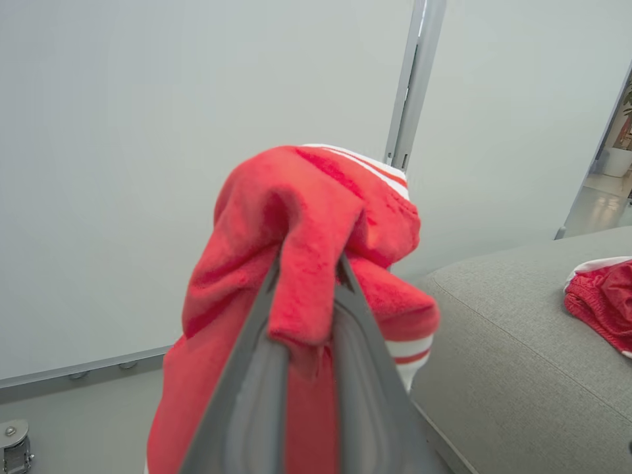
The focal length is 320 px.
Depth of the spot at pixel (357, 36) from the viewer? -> 581 mm
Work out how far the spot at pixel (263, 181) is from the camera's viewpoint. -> 93 mm
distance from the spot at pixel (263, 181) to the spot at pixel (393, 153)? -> 719 mm
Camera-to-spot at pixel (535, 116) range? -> 934 mm
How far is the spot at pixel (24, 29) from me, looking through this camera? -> 357 mm
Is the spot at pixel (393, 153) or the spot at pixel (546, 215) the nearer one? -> the spot at pixel (393, 153)
